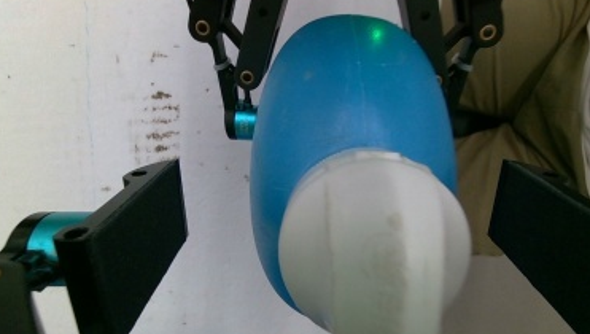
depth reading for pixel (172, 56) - 29.3 cm
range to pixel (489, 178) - 42.1 cm
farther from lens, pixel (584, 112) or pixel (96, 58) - Pixel (584, 112)
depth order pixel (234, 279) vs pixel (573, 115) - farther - Pixel (573, 115)
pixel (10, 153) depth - 30.2 cm
